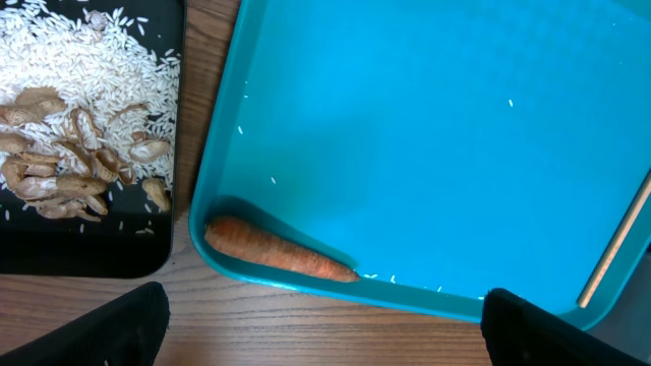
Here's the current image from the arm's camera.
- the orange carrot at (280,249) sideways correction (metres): 0.033 to the left
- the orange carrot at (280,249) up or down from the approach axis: down
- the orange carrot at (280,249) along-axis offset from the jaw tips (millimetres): 124
